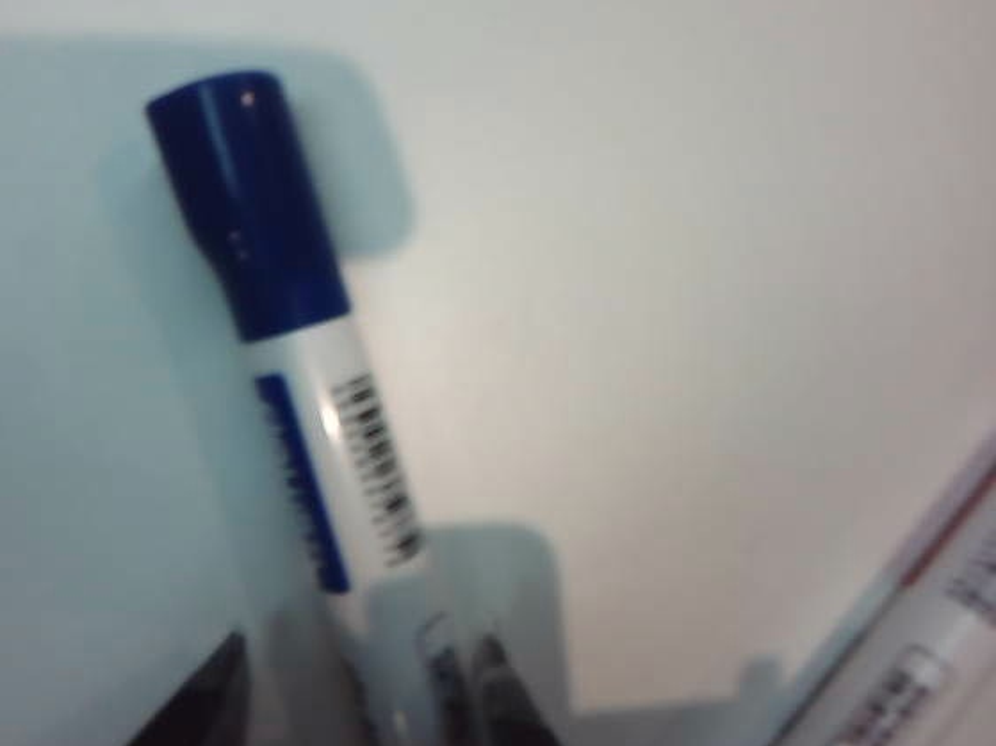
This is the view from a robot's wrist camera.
<question>Should the end effector go left or right so it's aligned with the blue-capped marker?</question>
<answer>Left.</answer>
<question>what depth is the blue-capped marker at
Use meters.</question>
<answer>0.094 meters.</answer>
<question>From the wrist camera's point of view, how high or low is the blue-capped marker relative to the gripper's aim (meters)?</question>
<answer>Up 0.056 meters.</answer>
